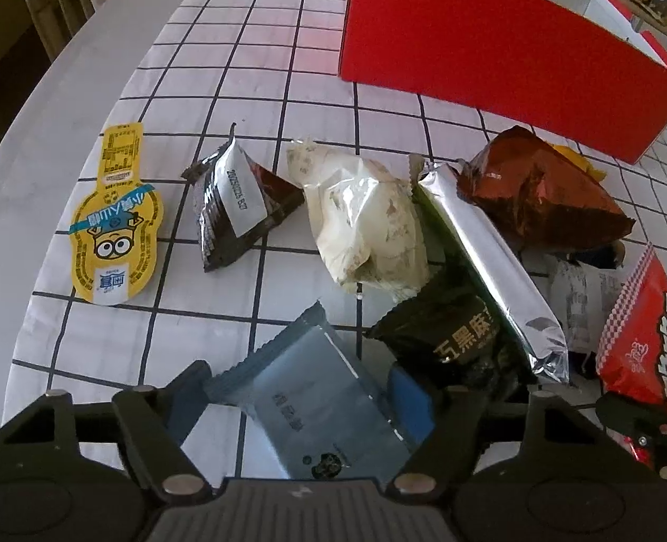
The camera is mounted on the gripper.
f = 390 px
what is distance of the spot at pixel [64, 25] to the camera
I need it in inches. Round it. Depth: 19 in.
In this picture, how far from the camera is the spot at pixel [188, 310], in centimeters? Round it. It's about 17 cm away.
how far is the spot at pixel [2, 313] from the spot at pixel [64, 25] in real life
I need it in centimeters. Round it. 66 cm or so.
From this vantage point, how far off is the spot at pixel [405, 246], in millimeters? About 158 mm from the camera.
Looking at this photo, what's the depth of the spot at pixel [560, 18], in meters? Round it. Approximately 0.18 m.
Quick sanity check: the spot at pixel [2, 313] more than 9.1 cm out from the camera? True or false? True.
